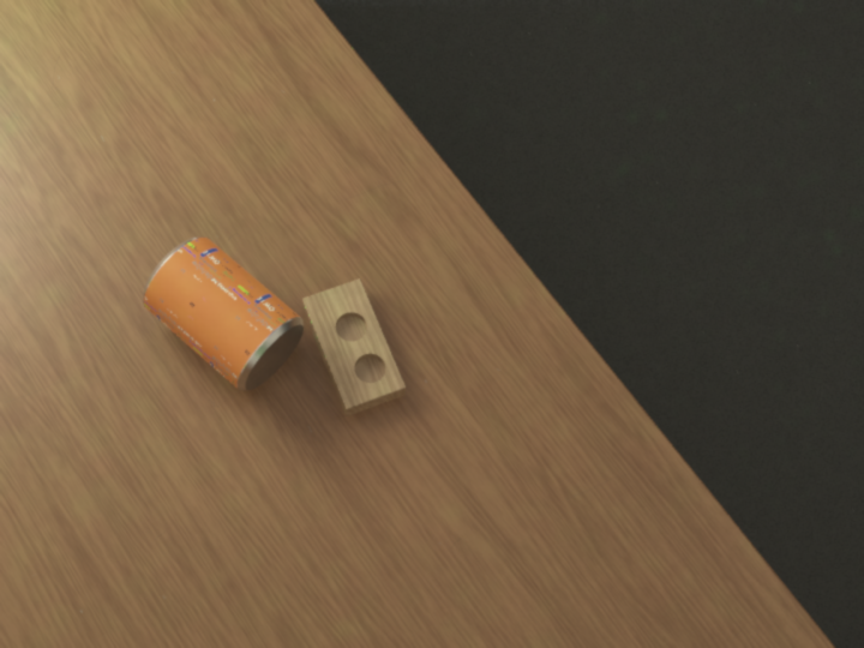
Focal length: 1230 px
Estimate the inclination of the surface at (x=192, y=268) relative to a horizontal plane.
4°
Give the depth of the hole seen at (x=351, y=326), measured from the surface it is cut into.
0.8cm
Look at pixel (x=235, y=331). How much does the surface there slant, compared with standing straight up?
70°
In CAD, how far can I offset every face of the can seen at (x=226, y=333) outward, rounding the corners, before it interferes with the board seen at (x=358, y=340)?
1.1cm
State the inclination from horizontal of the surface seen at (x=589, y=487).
0°
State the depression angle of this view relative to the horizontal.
68°
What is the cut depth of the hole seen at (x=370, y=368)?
1.0cm
